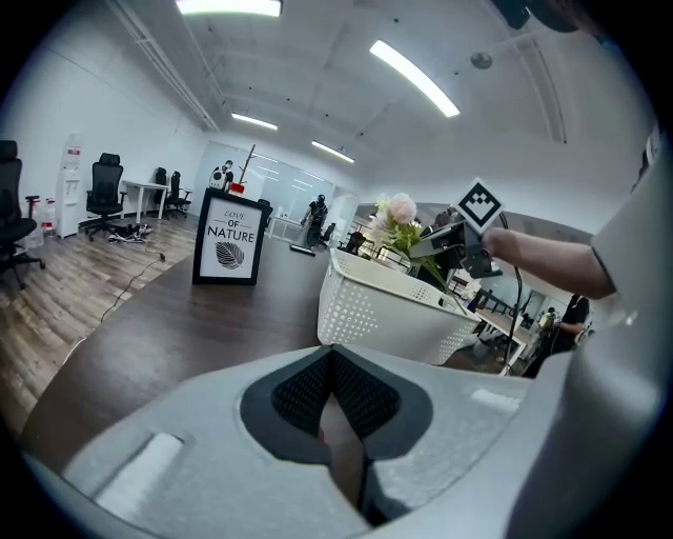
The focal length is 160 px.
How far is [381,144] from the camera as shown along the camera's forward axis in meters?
3.452

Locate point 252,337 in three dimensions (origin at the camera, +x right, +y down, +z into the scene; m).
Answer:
(-0.130, 0.114, 0.232)

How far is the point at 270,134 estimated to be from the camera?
12.042 ft

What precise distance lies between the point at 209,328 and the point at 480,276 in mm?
468

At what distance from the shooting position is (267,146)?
3784mm

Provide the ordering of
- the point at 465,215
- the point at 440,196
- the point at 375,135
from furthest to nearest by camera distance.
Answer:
the point at 375,135, the point at 440,196, the point at 465,215

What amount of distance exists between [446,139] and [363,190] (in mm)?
2734

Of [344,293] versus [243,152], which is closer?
[344,293]

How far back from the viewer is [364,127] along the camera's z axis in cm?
308.8

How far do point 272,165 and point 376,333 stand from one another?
5.159 metres

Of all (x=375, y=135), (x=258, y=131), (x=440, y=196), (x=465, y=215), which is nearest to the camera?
(x=465, y=215)

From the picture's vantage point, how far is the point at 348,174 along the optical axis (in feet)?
14.539

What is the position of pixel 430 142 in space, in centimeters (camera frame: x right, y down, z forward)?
(211.4, -269.8, 259.7)

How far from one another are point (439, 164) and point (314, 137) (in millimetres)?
3464

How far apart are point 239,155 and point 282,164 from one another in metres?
1.328

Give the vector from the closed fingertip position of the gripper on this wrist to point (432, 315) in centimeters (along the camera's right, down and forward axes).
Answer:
(17.1, 3.3, 14.2)

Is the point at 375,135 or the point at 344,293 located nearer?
the point at 344,293

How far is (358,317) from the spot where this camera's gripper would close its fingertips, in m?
0.144

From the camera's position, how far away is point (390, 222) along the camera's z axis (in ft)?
0.926

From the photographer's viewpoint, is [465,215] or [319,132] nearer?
[465,215]

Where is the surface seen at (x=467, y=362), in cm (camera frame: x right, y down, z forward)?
(40.1, 28.4, 34.8)

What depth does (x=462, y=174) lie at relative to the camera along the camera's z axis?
7.006ft

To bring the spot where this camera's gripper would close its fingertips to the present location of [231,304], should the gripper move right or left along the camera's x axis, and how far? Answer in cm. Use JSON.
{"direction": "left", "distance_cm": 20.8}

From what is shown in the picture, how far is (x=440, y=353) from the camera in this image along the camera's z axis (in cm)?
28.7

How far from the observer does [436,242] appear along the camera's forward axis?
0.254 metres

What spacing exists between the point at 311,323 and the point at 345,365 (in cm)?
25.5

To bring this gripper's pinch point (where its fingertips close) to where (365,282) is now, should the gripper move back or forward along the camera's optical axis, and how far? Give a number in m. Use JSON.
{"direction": "forward", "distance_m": 0.117}
